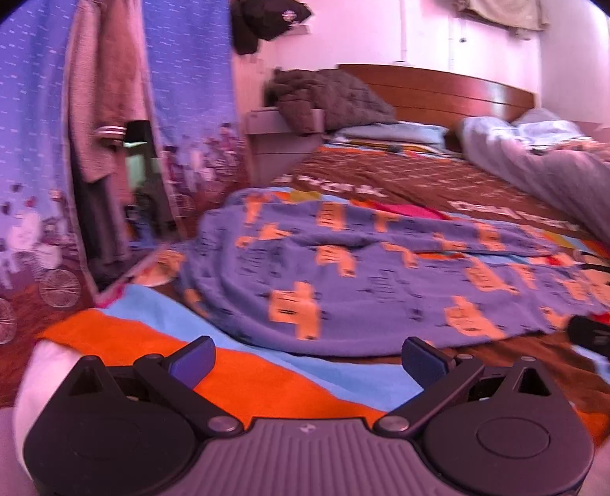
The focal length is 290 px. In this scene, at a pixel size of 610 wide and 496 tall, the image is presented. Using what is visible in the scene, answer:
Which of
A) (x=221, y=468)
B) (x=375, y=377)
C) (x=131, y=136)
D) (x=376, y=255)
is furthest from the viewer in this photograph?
(x=131, y=136)

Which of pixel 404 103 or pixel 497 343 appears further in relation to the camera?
pixel 404 103

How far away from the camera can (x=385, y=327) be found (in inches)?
9.20

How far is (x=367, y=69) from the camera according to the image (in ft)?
5.43

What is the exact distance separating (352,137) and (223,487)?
1611 mm

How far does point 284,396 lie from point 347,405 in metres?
0.03

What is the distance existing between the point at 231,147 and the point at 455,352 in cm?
115.6

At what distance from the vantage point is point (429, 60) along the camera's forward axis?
1574 millimetres

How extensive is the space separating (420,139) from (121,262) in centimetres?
150.1

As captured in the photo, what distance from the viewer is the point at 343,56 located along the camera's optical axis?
170.5cm

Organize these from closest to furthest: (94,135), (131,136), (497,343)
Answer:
1. (497,343)
2. (94,135)
3. (131,136)

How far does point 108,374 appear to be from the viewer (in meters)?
0.07

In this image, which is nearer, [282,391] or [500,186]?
[282,391]

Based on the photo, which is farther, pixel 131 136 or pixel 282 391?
pixel 131 136

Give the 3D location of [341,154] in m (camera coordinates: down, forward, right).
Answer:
(-0.389, 1.167, 0.148)

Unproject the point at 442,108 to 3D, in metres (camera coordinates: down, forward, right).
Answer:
(-0.925, 1.604, 0.887)

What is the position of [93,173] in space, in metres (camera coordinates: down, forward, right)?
(-0.209, 0.610, -0.560)

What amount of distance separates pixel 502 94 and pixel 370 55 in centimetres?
95.3

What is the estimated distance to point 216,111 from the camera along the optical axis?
3.429 feet

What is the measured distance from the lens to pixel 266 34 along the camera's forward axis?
3.991 feet

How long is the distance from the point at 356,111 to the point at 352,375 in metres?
1.53

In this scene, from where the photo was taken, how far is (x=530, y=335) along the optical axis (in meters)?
0.21

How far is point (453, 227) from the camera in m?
0.43
